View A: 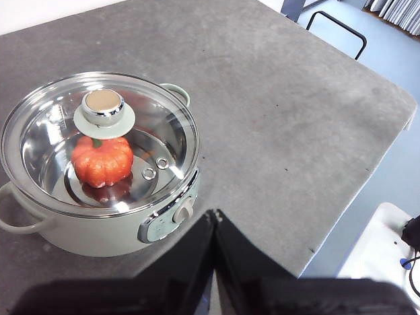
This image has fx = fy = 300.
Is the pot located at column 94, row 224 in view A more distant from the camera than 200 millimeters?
Yes
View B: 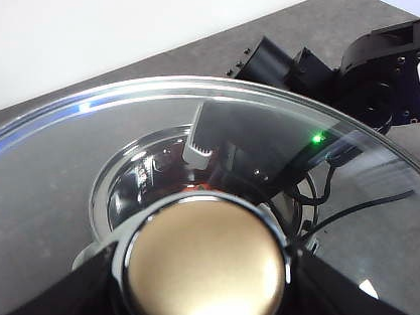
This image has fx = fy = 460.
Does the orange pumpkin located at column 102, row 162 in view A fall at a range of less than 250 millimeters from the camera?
No
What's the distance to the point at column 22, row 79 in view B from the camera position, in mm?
837
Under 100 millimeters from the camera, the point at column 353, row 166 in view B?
No
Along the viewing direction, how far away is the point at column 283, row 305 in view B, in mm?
102
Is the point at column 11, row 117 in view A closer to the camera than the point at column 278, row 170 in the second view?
No
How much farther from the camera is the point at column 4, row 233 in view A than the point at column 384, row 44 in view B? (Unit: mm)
66
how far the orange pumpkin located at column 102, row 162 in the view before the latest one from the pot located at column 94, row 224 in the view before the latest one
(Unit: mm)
95
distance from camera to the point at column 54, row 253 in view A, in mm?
440
